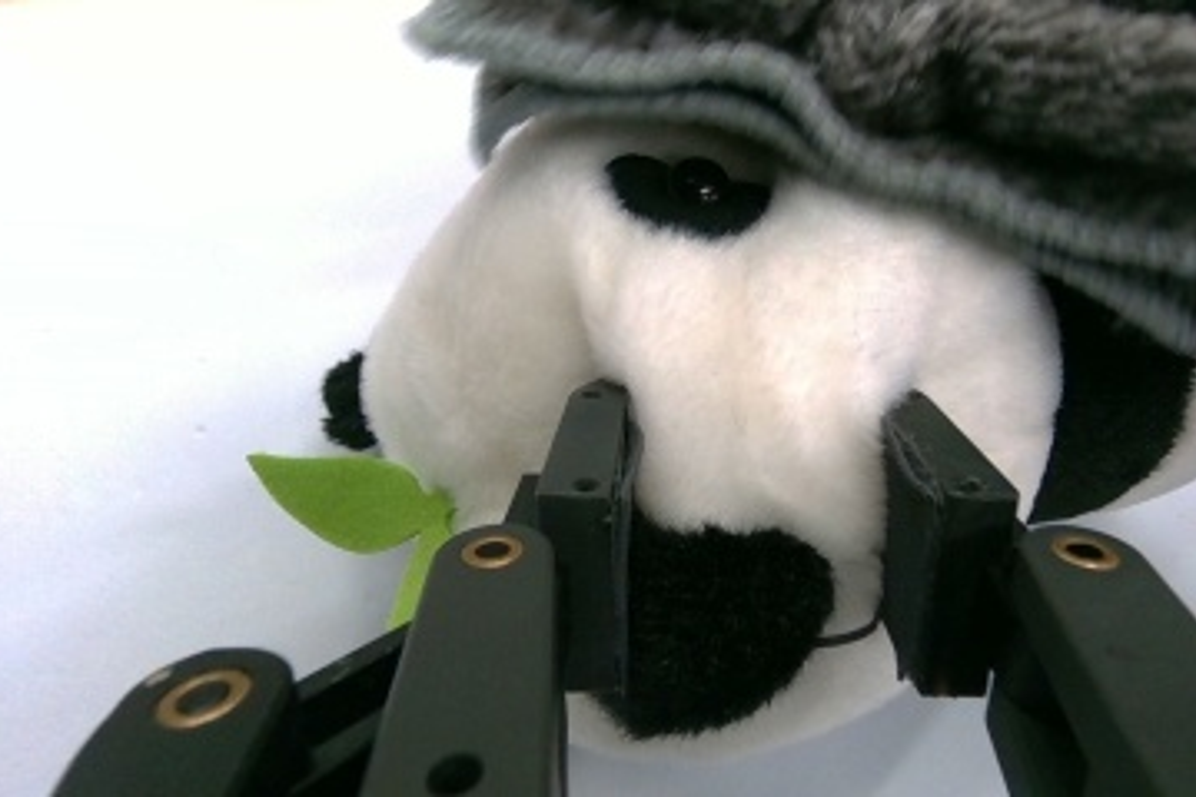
Q1. Hit the lime-green felt leaf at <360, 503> sideways toward the nearest side edge of the frame. Which way is that, right or left?
A1. left

Q2. The arm must reach the lime-green felt leaf, starting from the plush toy at <818, 207>; which direction across the image is that, left or right?
A2. left

Q3. Suppose you stand behind the camera facing the same way. Which shoulder, right or left, is the plush toy at <818, 207> closer to?
A3. right

